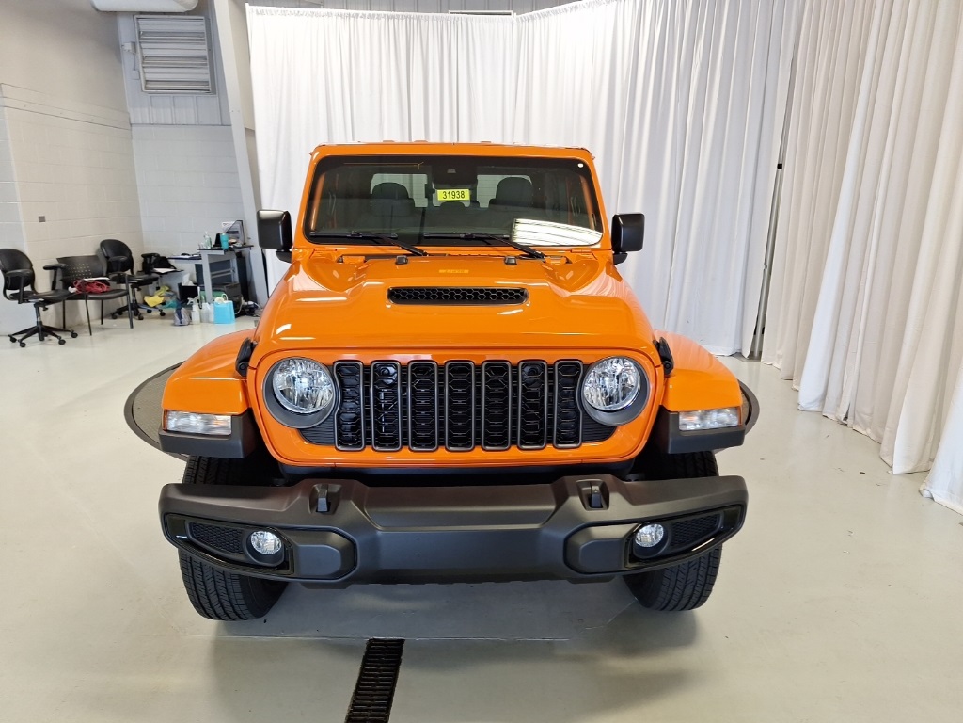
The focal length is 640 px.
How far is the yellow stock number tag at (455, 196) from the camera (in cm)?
320.1
